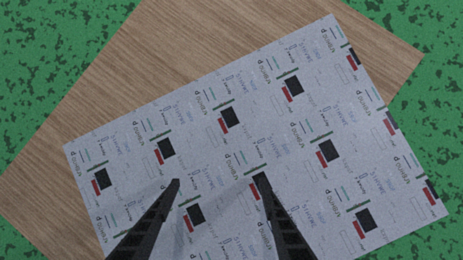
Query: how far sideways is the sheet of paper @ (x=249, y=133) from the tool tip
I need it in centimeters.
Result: Something like 2.8 cm to the right.
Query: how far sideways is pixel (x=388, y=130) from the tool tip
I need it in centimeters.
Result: Something like 15.5 cm to the right.
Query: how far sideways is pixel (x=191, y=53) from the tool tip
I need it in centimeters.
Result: Something like 2.9 cm to the left.
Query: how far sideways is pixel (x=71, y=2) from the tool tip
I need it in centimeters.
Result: Something like 16.0 cm to the left.
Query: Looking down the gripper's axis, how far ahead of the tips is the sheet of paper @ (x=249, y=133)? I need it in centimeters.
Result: About 2.9 cm, forward only.
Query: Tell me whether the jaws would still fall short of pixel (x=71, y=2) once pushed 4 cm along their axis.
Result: Yes
